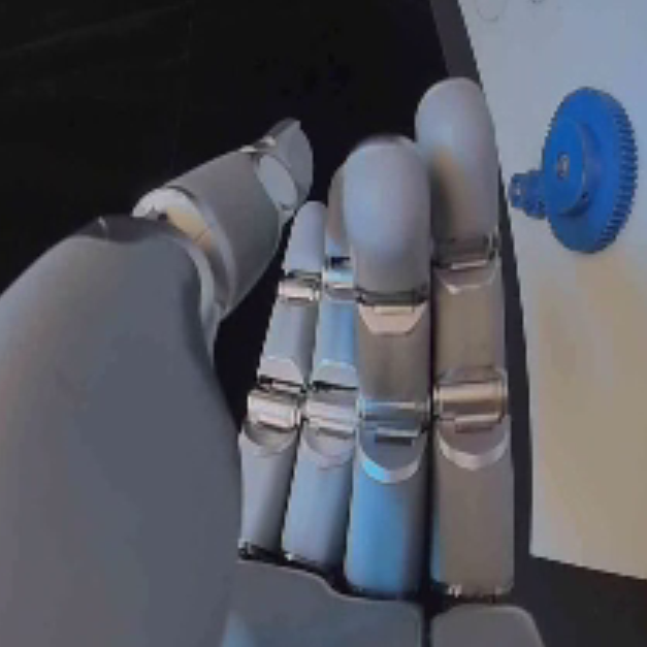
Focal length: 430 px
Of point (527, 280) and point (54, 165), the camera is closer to point (527, 280).
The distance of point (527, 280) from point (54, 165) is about 70.4 centimetres.
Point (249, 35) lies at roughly 68.4 centimetres from the camera.
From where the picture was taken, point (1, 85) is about 63.8 centimetres away.
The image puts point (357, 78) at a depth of 67.8 centimetres.
